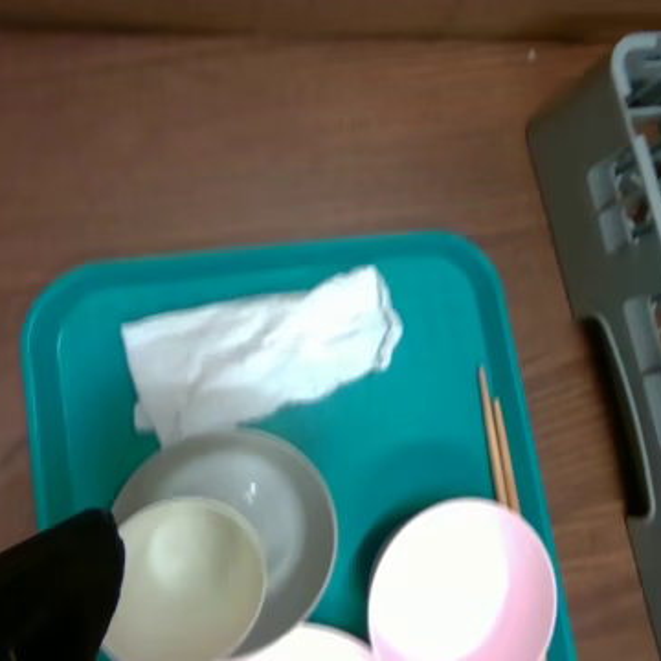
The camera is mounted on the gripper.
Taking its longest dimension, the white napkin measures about 166 mm.
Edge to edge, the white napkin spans 71 mm.
